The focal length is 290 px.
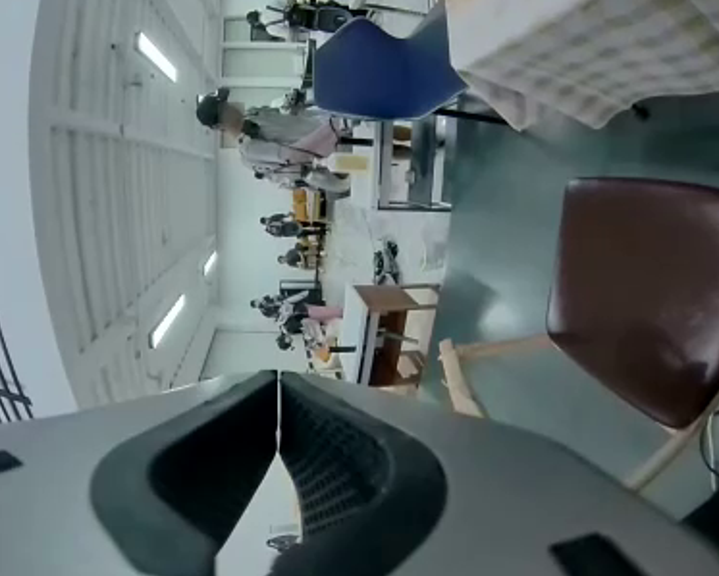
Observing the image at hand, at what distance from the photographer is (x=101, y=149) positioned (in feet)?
5.609

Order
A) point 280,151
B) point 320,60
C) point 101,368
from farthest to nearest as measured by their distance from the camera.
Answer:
point 101,368
point 280,151
point 320,60

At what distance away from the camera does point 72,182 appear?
143.0 cm

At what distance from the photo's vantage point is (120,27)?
1.464m

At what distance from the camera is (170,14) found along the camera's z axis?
2.176 meters

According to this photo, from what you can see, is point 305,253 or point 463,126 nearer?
point 463,126

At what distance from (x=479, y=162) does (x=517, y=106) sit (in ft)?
2.812

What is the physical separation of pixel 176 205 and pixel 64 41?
9.781ft

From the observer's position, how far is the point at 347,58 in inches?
36.68

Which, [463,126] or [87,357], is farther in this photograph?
[87,357]

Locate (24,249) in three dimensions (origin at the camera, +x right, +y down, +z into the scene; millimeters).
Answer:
(-1845, -123, 947)

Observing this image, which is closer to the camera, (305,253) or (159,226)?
(159,226)

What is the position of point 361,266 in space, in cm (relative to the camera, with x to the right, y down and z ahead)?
(3.1, -28.4, 404.3)

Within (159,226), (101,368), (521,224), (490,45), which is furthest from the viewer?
(159,226)

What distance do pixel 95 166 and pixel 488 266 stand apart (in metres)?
2.988

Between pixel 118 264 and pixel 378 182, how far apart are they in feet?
8.826

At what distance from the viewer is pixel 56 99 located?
1038 mm

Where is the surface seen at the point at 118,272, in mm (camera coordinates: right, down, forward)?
(-2396, -66, 2301)

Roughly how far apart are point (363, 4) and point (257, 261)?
4777 mm

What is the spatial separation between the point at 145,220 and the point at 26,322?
2.099 meters

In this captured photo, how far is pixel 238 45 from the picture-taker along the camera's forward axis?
12.179 ft

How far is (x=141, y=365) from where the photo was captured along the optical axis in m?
2.945

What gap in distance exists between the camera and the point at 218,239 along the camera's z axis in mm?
5058
